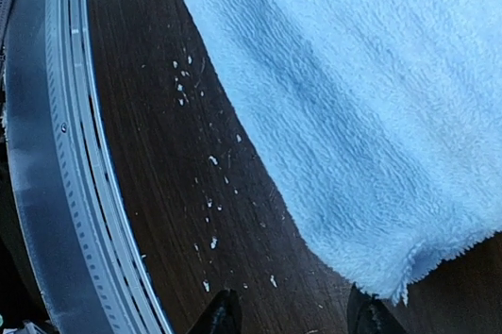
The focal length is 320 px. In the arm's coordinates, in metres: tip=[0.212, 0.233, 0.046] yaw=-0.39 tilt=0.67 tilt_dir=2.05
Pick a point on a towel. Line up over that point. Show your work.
Towel: at (396, 51)
Spot straight below the gripper: (343, 262)
Gap right in the picture ≈ 0.027 m
Gap up in the picture ≈ 0.080 m
Picture right, in the arm's axes = (cos(yaw), sin(yaw)) = (cos(-0.39), sin(-0.39)) = (0.925, -0.380)
Picture up, in the arm's axes = (-sin(yaw), cos(yaw)) = (0.380, 0.925)
Move = gap right * picture right + gap up * picture up = 0.027 * (0.925, -0.380) + 0.080 * (0.380, 0.925) = (0.055, 0.064) m
Target = tip + move = (0.212, 0.233) + (0.055, 0.064) = (0.267, 0.297) m
Length of the move = sqrt(0.055^2 + 0.064^2) = 0.084 m
Lined up already (within 0.02 m)? 0.084 >= 0.02, so no
